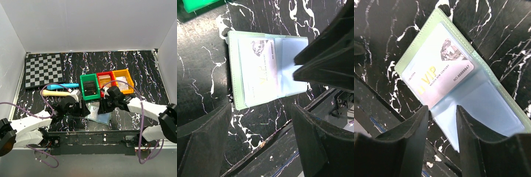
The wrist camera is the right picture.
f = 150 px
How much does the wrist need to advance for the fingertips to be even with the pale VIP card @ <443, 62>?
48 millimetres.
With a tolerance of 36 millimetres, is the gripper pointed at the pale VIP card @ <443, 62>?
Yep.
